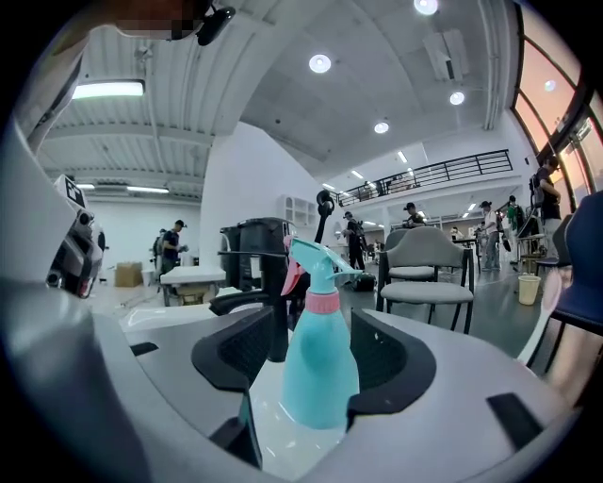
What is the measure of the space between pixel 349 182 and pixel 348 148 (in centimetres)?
207.7

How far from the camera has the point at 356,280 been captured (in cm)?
197.4

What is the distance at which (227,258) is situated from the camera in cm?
173.8

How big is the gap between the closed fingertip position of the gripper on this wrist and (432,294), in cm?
66.1

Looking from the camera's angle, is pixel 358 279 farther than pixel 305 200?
No

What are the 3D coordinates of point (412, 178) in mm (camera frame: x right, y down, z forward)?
(4048, -2372, 4503)

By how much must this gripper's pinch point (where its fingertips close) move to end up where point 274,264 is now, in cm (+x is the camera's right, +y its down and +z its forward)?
(-4.0, -1.8, 9.9)

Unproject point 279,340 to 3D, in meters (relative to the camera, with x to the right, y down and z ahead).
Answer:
(-0.042, 0.154, 0.193)

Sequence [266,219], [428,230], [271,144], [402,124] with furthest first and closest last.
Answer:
[402,124], [271,144], [266,219], [428,230]

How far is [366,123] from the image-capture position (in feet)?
14.158

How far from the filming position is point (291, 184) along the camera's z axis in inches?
134.34

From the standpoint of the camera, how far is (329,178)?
7.006m

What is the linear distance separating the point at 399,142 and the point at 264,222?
253.91 inches

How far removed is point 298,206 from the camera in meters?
3.285

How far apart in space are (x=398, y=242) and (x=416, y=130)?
629.6cm

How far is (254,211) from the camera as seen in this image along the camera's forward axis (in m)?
2.710

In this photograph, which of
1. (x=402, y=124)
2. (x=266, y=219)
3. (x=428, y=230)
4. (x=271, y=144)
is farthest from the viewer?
(x=402, y=124)

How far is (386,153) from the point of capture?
504.5 cm

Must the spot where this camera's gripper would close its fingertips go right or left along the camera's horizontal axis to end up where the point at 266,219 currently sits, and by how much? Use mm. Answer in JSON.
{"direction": "left", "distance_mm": 457}

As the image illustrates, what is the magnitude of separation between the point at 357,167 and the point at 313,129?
3060 millimetres

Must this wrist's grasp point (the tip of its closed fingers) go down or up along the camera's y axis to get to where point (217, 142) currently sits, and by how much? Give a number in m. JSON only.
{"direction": "up", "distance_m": 1.441}

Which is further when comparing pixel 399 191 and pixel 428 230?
pixel 399 191

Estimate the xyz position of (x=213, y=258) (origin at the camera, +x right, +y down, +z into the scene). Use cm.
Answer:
(-114.0, 21.4, 156.2)

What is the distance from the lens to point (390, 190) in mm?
5226

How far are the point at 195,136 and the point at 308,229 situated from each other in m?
2.952

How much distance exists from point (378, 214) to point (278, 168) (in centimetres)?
481.1

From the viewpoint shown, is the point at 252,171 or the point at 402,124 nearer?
the point at 252,171
